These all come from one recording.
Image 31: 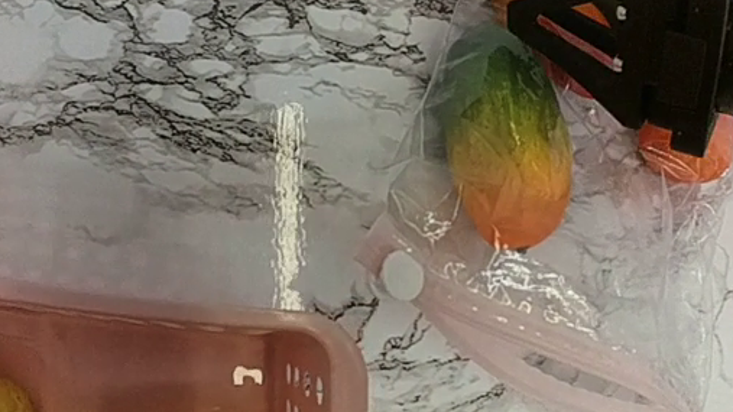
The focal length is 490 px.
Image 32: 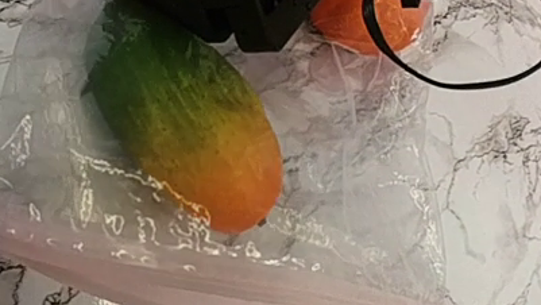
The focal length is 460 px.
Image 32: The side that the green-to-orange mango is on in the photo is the left.
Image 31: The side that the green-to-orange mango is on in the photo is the right.
